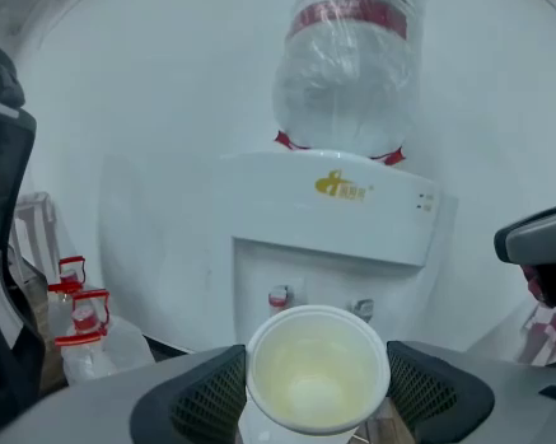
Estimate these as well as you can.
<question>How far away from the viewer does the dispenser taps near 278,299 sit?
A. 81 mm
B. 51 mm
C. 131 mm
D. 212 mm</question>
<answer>D</answer>
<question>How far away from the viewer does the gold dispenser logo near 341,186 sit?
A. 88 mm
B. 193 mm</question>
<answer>B</answer>
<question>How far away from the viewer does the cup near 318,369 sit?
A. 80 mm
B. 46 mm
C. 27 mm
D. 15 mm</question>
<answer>A</answer>
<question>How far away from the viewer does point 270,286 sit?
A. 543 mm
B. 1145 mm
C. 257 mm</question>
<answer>C</answer>
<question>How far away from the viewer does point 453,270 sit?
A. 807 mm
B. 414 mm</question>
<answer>B</answer>
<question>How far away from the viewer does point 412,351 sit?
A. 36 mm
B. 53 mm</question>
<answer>B</answer>
